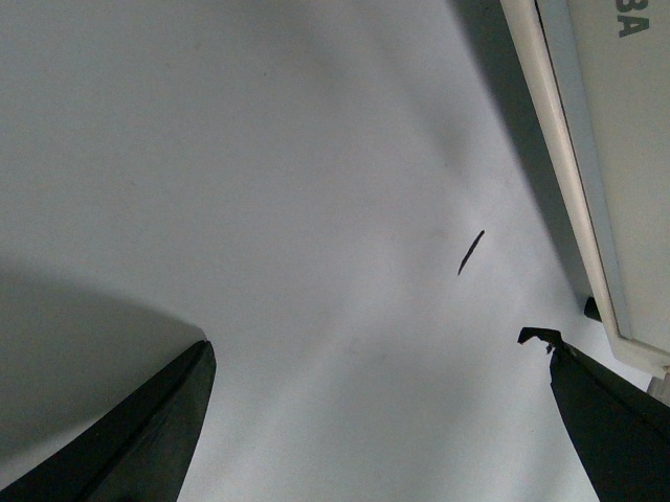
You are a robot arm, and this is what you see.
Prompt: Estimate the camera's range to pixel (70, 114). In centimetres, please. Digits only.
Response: 7.0

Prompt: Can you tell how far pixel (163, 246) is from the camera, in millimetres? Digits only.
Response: 87

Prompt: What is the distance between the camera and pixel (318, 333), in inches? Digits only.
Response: 4.9

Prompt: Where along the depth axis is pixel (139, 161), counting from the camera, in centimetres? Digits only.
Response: 7.9

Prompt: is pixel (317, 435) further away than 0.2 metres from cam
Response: No

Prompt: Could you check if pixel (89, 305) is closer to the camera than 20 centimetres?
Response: Yes

